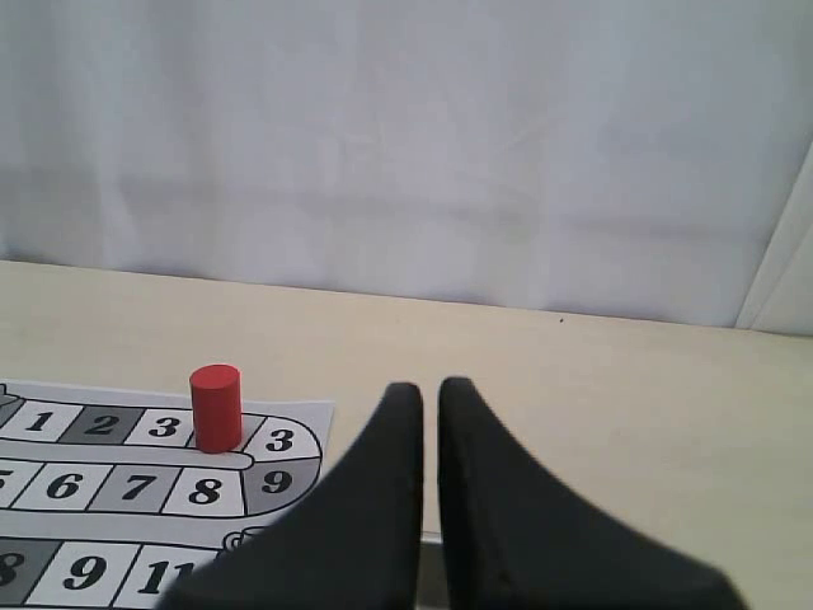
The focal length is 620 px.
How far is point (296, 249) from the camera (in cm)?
73.1
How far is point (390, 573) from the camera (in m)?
0.056
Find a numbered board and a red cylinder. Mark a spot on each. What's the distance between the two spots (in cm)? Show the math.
Numbered board: at (114, 507), depth ≈ 40.6 cm
Red cylinder: at (216, 381), depth ≈ 44.5 cm
Gap in the image plane ≈ 9.1 cm
Depth gap = 44.5 - 40.6 = 3.9 cm
Straight-line distance = sqrt(gap in the image plane^2 + depth gap^2) = sqrt(9.1^2 + 3.9^2) = 9.9 cm
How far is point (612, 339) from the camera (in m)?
0.672
